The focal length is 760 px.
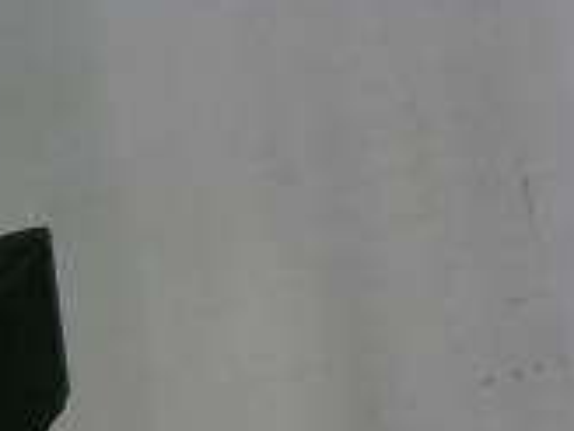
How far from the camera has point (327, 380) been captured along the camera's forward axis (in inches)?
11.17

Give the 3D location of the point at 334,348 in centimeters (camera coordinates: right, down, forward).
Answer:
(1.8, 5.0, 28.4)

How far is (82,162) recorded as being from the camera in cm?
28.3

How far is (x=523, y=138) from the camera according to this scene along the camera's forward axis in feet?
0.941

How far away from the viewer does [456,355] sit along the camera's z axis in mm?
285

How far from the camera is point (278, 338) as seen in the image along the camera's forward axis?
0.284 metres

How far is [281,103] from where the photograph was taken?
0.935 ft

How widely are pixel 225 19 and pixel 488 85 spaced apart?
0.102 m

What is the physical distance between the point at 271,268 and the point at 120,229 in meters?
0.057

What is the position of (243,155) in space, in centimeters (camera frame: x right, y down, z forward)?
(-1.6, -2.2, 28.4)

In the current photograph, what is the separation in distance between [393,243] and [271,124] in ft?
0.210

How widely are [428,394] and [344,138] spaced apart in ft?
0.334

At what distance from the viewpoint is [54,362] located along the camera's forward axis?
0.096 metres

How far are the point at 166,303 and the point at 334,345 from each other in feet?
0.210

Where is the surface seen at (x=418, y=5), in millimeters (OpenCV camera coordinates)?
(50, -80, 287)

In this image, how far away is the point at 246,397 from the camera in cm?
28.3

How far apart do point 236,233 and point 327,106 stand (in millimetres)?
58

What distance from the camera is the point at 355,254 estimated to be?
28.5 centimetres
